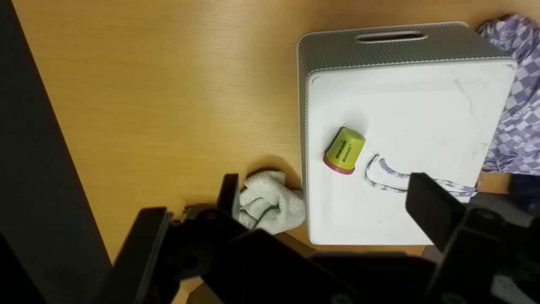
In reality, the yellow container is 44 millimetres wide.
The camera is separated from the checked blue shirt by 478 millimetres.
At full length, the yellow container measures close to 66 millimetres.
